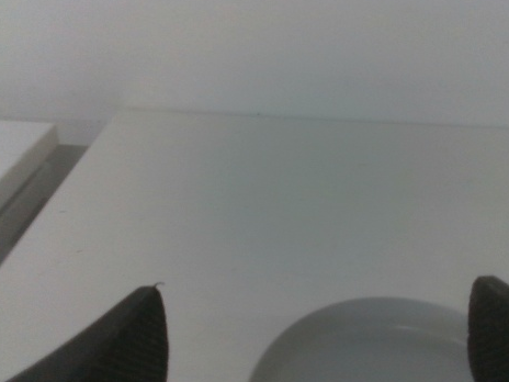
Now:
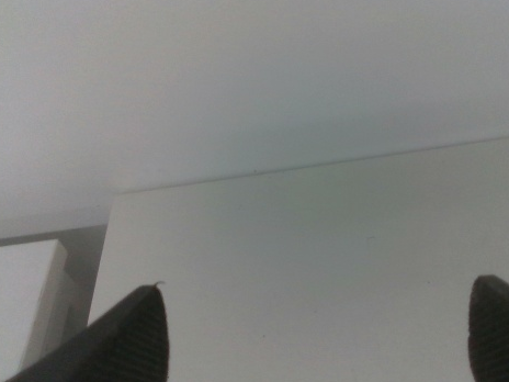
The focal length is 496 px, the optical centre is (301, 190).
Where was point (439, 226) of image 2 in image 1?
[425, 162]
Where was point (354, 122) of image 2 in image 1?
[357, 71]
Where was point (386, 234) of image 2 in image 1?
[374, 160]
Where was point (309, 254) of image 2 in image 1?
[296, 161]
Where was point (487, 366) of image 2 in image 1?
on the gripper
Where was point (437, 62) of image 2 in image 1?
[439, 21]
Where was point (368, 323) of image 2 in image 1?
[347, 210]
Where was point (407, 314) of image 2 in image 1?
[387, 209]
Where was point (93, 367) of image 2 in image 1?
on the gripper
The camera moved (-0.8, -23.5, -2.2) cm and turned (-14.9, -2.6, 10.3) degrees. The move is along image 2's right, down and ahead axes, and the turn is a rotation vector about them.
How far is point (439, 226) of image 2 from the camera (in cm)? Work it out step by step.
Same point in image 1: (425, 162)
Lens distortion: small
Without the rotation = (425, 162) rotated by (14.9, 2.6, -10.3) degrees = (437, 1)
Disparity in y = 1 - 226 = -225 px
Pixels from centre = 1 - 190 = -189 px
Depth = (focal length · move down - pixels from centre · move ahead) / disparity = (496 · (-23.5) - (-189) · (-2.2)) / (-225) = (-11656 - 415.8) / (-225) = -12071.8 / (-225) = 53.7 cm
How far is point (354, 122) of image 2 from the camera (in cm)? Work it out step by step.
Same point in image 1: (357, 71)
Lens distortion: small
Without the rotation = (357, 71) rotated by (14.9, 2.6, -10.3) degrees = (350, -90)
Disparity in y = -90 - 122 = -212 px
Pixels from centre = -90 - 190 = -280 px
Depth = (focal length · move down - pixels from centre · move ahead) / disparity = (496 · (-23.5) - (-280) · (-2.2)) / (-212) = (-11656 - 616) / (-212) = -12272 / (-212) = 57.9 cm
